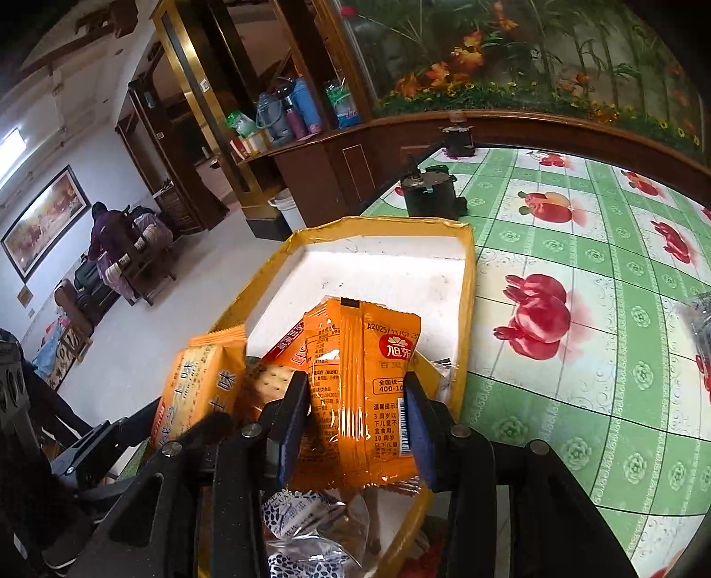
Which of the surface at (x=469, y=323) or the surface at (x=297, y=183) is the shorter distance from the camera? Looks like the surface at (x=469, y=323).
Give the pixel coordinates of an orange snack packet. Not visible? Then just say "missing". (x=369, y=378)
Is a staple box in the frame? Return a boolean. false
